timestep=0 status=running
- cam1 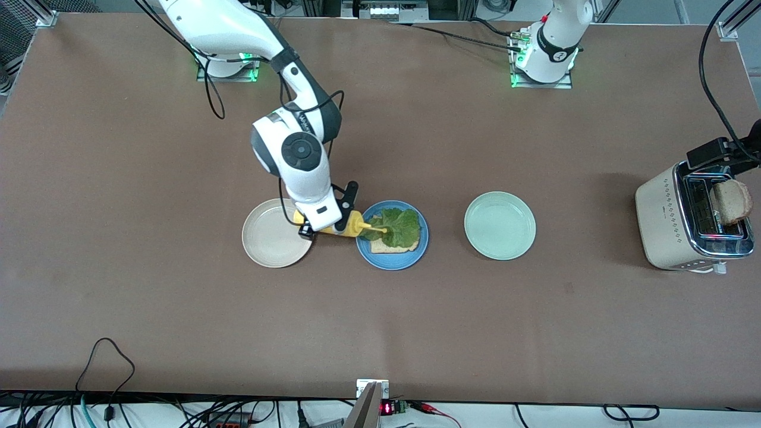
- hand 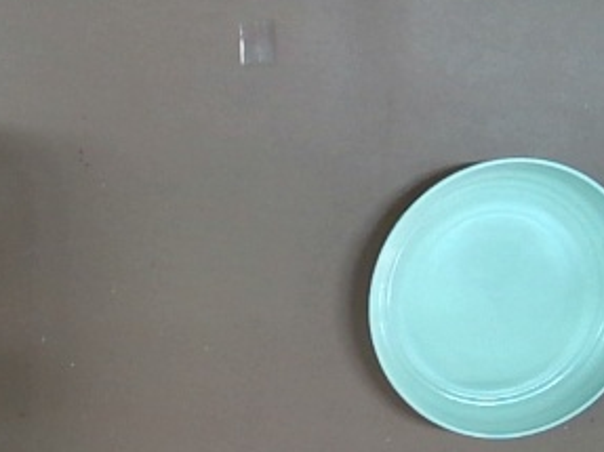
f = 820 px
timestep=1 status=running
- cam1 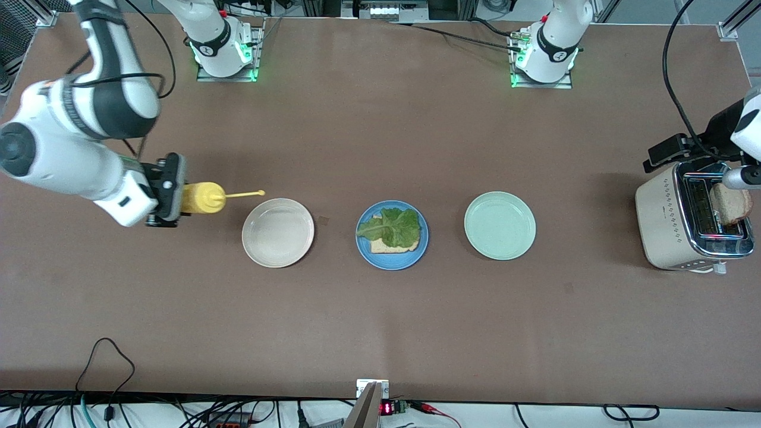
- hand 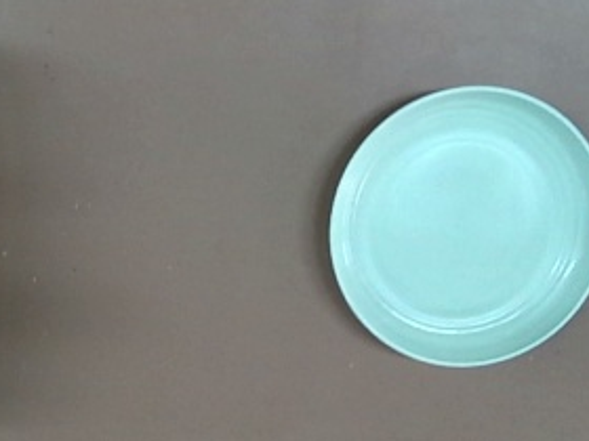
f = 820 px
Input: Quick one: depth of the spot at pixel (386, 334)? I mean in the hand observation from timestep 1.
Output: 582 mm, roughly.
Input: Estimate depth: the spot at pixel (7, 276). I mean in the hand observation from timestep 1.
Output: I'd estimate 562 mm.
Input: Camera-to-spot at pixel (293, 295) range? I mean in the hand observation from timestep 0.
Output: Estimated at 582 mm.
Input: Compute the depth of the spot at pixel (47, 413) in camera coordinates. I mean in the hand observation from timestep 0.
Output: Around 556 mm.
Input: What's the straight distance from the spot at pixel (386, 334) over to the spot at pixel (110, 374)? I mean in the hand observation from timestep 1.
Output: That's roughly 199 mm.
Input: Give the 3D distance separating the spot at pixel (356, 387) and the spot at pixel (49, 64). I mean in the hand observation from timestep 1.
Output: Roughly 319 mm in a straight line.
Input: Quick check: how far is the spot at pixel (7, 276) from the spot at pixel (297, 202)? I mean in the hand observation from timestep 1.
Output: 210 mm
